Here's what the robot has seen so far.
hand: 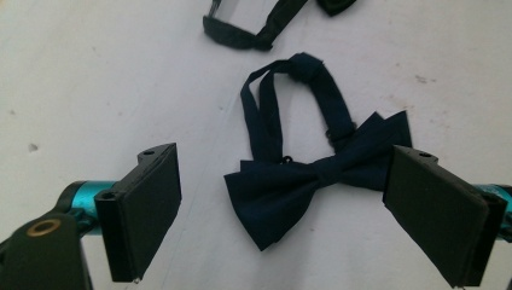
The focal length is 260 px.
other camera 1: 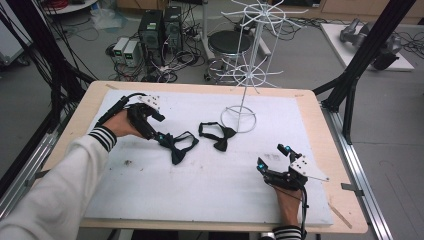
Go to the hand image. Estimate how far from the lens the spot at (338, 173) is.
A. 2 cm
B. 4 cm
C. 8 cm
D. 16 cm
D.
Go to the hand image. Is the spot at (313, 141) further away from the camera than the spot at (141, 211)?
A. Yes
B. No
A.
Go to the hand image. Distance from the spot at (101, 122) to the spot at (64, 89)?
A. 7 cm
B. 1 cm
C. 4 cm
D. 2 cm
C.
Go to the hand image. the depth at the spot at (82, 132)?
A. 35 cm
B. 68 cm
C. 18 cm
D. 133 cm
C.
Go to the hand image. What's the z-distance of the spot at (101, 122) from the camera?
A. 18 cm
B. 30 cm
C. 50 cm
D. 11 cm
A.
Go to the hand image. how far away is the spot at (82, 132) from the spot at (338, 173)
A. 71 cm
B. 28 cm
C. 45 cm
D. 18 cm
D.
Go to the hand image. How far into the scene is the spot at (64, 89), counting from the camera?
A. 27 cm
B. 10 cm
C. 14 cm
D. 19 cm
D.
